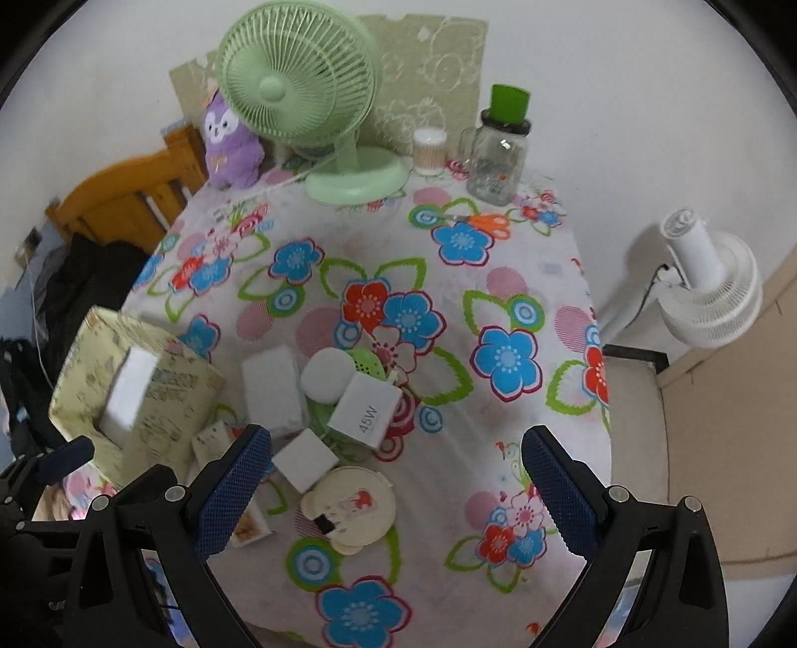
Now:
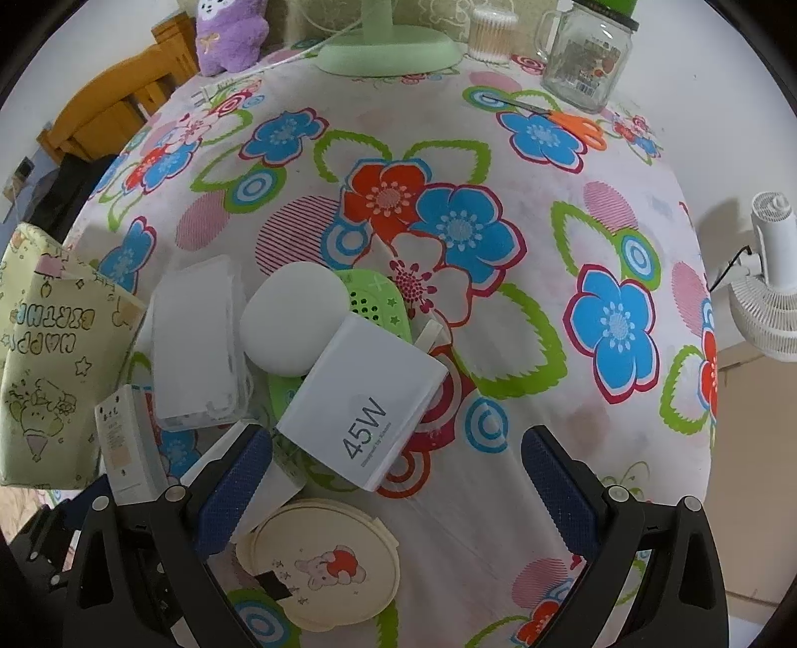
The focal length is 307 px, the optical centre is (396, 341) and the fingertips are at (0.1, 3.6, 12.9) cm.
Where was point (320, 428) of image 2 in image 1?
[348, 422]
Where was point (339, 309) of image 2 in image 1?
[350, 370]
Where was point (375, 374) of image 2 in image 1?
[371, 396]
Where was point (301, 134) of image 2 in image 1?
[309, 261]
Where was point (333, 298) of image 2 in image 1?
[347, 365]
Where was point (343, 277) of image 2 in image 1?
[350, 354]
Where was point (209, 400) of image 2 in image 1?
[289, 419]
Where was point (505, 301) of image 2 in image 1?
[435, 356]
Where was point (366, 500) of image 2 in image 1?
[371, 463]
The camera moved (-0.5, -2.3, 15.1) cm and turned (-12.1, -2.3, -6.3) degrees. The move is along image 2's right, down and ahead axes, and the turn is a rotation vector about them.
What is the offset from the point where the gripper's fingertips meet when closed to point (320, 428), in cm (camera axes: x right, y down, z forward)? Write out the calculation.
Match in image 1: (348, 422)
Lens distortion: small
With the camera's turn undone = (348, 422) rotated by (12.1, 2.3, 6.3) degrees = (357, 350)
Parallax in y = 350 − 428 = -78 px
Pixels from centre = 350 − 341 = 9 px
Depth = (focal length × move down − pixels from centre × move ahead) ÷ parallax = (307 × (-2.3) − 9 × 15.1) ÷ (-78) = (-706.1 − 135.9) ÷ (-78) = -842 ÷ (-78) = 10.8 cm
Right of the camera ≈ -2.8 cm
Down from the camera ≈ 3.2 cm
From the fingertips = (right, down, depth) − fingertips = (-2.8, 3.2, 10.8) − (0.1, 3.6, 12.9) = (-2.9, -0.4, -2.1) cm
Is that point where the fingertips would close? maybe
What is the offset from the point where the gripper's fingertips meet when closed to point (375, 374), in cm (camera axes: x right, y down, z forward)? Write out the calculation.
Match in image 1: (371, 396)
Lens distortion: small
With the camera's turn undone = (371, 396) rotated by (12.1, 2.3, 6.3) degrees = (381, 328)
Parallax in y = 328 − 374 = -46 px
Pixels from centre = 328 − 341 = -13 px
Depth = (focal length × move down − pixels from centre × move ahead) ÷ parallax = (307 × (-2.3) − (-13) × 15.1) ÷ (-46) = (-706.1 − (-196.3)) ÷ (-46) = -509.8 ÷ (-46) = 11.1 cm
Right of the camera = (x − centre x) × depth ÷ focal length = (375 − 396) × 11.1 ÷ 307 = -0.8 cm
Down from the camera = (y − centre y) × depth ÷ focal length = (374 − 341) × 11.1 ÷ 307 = 1.2 cm
From the fingertips = (right, down, depth) − fingertips = (-0.8, 1.2, 11.1) − (0.1, 3.6, 12.9) = (-0.9, -2.4, -1.8) cm
Is that point where the fingertips would close? no
